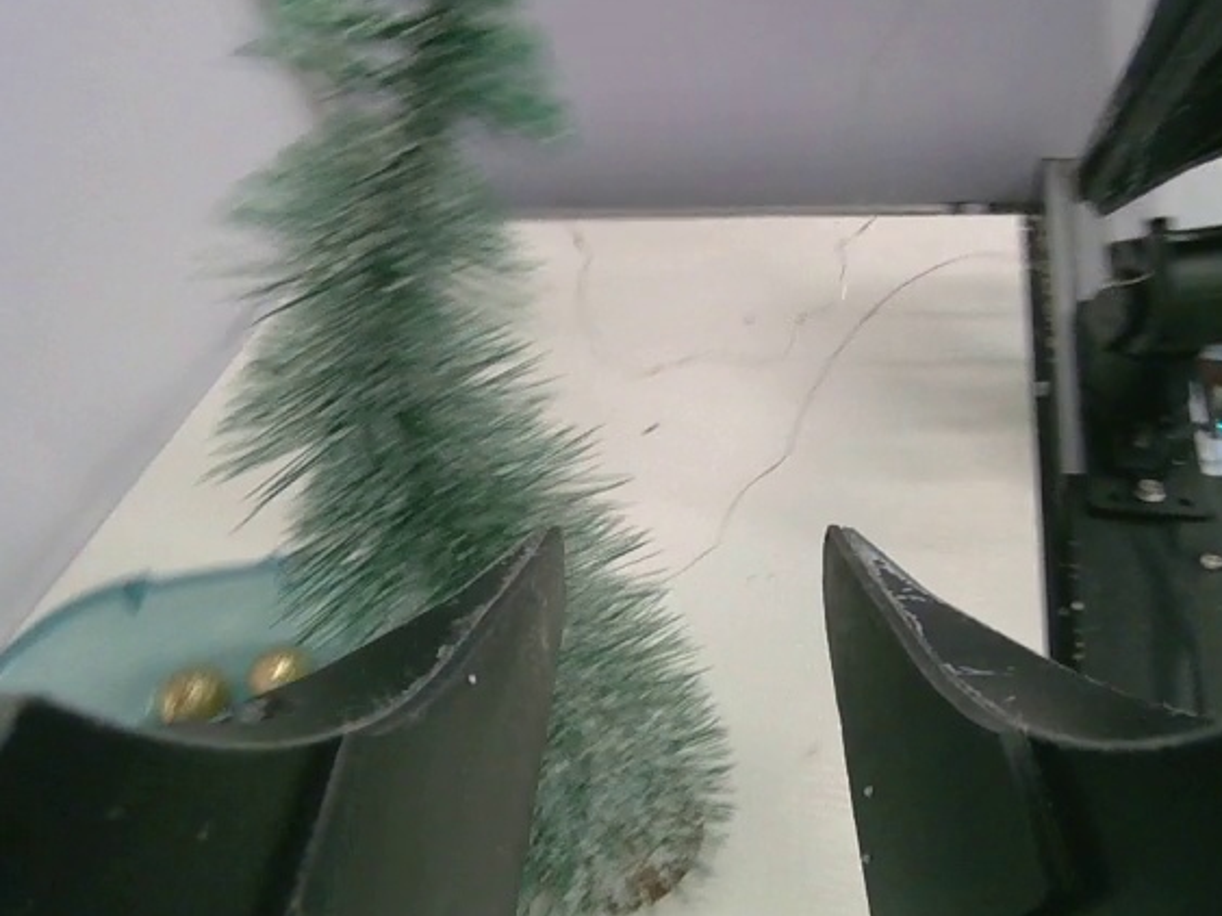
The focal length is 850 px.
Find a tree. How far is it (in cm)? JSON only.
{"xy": [393, 396], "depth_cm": 23.6}
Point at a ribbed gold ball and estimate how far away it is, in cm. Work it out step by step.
Pixel: (196, 693)
Opposite edges: (157, 695), (228, 695)
Size in the image = 228 - 157 = 71 px
Actual size ≈ 4.1 cm
Depth = focal length · actual size / size in the image = 850 · 4.1 / 71 = 49.1 cm
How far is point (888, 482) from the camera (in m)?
0.574
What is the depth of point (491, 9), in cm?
20.0
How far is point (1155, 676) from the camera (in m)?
0.455
